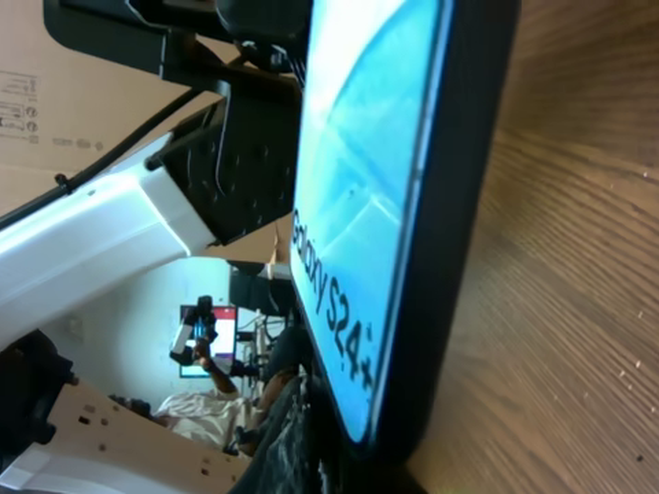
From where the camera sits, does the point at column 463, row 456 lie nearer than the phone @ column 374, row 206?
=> no
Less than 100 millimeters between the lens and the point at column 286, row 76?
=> no
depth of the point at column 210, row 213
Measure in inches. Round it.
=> Approximately 9 inches.
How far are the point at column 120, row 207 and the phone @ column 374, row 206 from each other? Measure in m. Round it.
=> Approximately 0.21 meters.
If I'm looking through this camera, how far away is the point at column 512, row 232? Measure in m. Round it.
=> Looks like 0.30 meters.
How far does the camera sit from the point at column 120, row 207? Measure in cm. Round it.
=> Maybe 23 centimeters.
